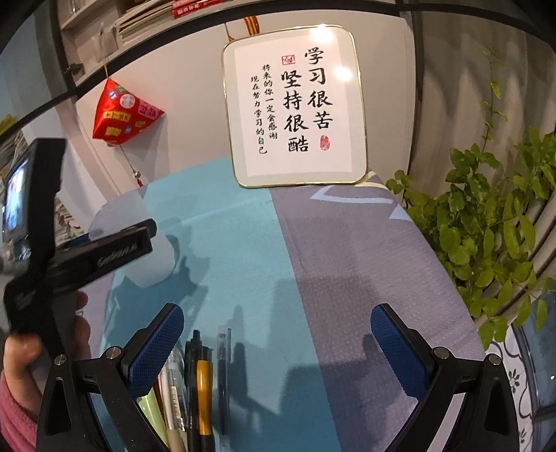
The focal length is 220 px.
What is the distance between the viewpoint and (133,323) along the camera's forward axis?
0.199 m

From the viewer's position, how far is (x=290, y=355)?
0.521 ft

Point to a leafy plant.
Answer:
[489, 224]

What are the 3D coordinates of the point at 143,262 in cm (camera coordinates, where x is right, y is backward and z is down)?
(-15.0, -21.4, 3.8)

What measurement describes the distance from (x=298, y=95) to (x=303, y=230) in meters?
0.182

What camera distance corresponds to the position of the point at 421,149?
69.7cm

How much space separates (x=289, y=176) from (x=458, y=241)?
0.366 meters

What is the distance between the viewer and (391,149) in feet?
2.245

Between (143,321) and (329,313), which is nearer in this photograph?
(329,313)

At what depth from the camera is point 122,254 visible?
0.129 meters

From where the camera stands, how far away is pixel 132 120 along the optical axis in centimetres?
43.3

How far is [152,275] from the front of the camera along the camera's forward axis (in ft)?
0.744

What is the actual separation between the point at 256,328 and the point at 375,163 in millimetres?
725

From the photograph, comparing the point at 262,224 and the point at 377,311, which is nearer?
the point at 377,311

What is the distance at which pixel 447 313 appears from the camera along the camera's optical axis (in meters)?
0.147

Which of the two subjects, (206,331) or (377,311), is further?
(206,331)

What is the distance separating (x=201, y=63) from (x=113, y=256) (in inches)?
21.79

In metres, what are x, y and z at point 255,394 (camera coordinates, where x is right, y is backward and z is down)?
(-0.018, -0.138, 0.131)
